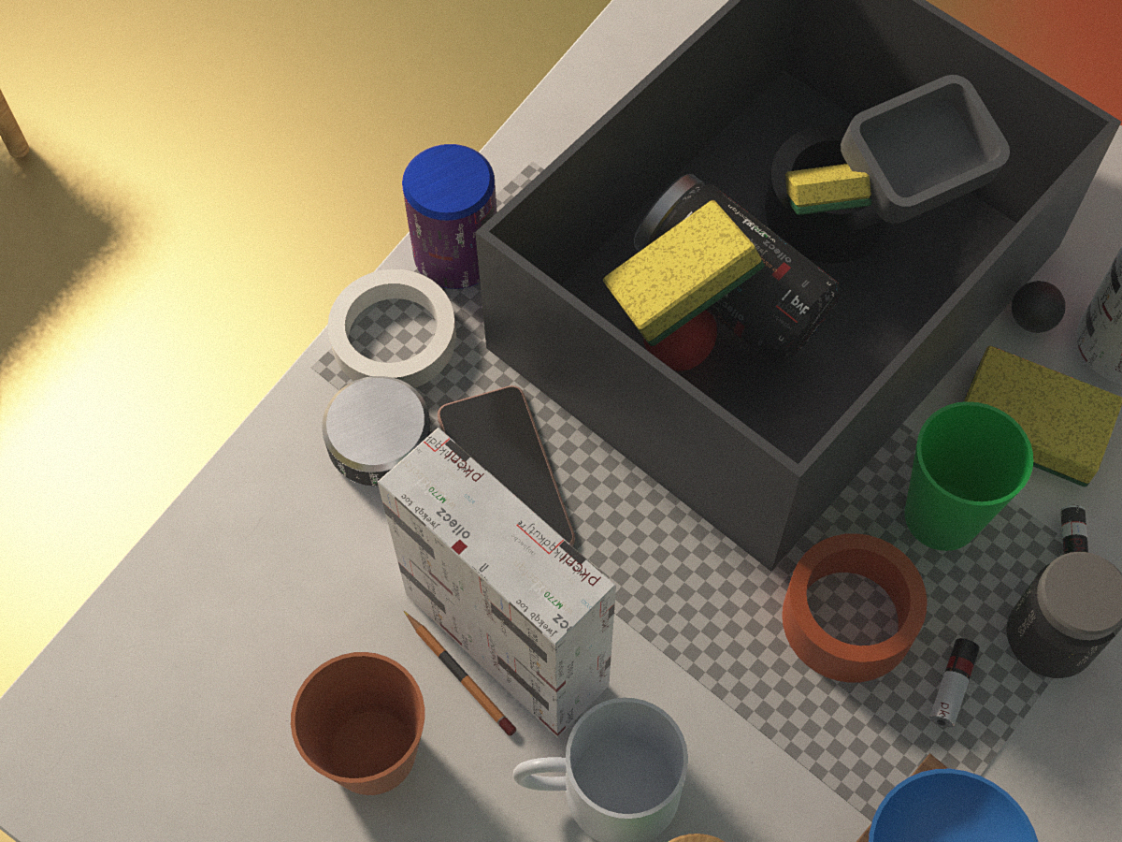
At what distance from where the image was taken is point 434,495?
1.017 meters

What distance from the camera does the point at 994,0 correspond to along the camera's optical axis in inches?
89.99

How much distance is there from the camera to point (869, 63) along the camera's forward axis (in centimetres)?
134.3

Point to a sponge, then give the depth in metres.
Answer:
(1049, 413), 1.241 metres

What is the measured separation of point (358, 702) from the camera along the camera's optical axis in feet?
3.753

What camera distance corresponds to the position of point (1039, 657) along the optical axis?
1.143m

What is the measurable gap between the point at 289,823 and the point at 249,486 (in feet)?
0.893

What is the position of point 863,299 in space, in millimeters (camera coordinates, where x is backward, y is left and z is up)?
(-1320, -254, 102)

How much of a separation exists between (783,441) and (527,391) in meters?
0.211

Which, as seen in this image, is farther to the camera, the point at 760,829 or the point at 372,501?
the point at 372,501

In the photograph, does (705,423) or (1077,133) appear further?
(1077,133)

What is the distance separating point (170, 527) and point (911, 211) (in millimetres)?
627

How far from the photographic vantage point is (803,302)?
46.84 inches

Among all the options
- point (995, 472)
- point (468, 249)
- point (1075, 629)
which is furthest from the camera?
point (468, 249)

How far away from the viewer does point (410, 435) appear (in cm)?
122.7

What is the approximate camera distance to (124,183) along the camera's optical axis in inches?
84.39

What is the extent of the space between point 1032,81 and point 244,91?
1300mm

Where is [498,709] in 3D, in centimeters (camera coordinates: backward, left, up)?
(-115.8, 4.6, -21.3)
